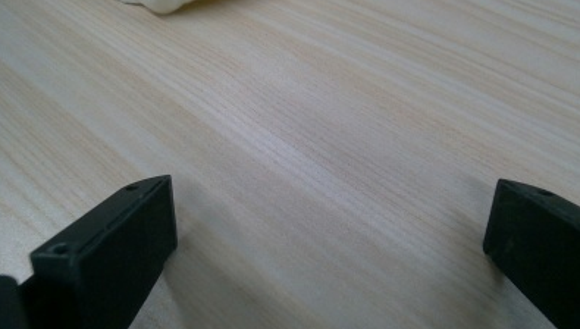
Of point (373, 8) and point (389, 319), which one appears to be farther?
point (373, 8)

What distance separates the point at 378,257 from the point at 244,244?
0.040 metres

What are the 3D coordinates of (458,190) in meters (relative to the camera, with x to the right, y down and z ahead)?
(0.056, 0.008, 0.104)

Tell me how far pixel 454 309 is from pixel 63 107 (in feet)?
0.490

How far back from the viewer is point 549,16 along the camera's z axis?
0.139 metres

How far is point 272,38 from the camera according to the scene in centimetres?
13.6

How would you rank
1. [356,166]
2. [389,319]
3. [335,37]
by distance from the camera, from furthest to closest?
[335,37] > [356,166] > [389,319]

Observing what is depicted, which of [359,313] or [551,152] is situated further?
[551,152]

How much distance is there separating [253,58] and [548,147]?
4.53 inches

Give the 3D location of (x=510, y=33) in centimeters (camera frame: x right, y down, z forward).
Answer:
(9.6, -5.7, 13.5)

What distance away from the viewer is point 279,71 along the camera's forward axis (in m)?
0.128

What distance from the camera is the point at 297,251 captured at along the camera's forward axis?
96 millimetres

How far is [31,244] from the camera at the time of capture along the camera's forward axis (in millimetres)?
99

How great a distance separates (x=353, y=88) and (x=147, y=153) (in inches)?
3.12

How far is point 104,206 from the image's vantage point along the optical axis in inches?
2.56

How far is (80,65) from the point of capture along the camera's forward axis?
0.430 feet

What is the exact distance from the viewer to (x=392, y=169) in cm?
10.8

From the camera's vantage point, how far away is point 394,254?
0.095 metres

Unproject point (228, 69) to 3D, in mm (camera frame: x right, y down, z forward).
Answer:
(-25, -38, 129)

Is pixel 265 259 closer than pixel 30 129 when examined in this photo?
Yes

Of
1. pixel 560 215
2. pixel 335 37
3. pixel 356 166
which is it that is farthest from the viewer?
pixel 335 37

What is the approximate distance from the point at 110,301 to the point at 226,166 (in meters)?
0.058

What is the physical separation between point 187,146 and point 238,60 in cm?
4.3
